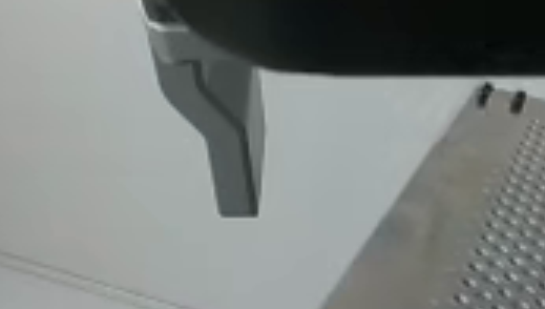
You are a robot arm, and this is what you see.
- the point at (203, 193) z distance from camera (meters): 1.54
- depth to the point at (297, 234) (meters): 1.51
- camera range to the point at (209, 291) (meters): 1.61
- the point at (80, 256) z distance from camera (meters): 1.68
